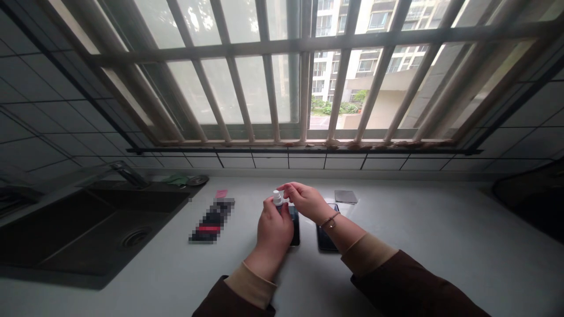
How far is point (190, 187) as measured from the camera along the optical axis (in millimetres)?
608

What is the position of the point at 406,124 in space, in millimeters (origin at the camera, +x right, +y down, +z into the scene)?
(610, -231, 716)

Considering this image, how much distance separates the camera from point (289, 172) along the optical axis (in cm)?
64.0

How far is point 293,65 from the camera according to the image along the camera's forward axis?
18.31 inches

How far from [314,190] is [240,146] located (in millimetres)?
381

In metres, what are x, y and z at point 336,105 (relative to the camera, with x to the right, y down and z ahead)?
(0.156, -0.224, 0.441)

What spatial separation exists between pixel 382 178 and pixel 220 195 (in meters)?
0.665

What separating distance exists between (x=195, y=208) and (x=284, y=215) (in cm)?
32.1

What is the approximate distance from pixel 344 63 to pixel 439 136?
51.7 cm

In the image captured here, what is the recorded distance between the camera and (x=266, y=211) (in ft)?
1.088

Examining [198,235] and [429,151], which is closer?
[198,235]

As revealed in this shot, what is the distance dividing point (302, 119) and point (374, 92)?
22.8cm

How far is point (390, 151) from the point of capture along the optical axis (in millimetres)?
534

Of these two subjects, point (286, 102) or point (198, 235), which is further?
point (286, 102)

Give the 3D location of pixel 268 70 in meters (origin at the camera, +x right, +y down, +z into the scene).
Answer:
(-0.049, -0.332, 0.396)

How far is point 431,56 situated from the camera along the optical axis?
0.347 metres

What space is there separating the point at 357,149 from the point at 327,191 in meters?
0.305

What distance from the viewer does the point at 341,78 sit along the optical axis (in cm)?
39.4

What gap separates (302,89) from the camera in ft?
1.398

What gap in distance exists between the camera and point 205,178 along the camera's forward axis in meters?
0.651
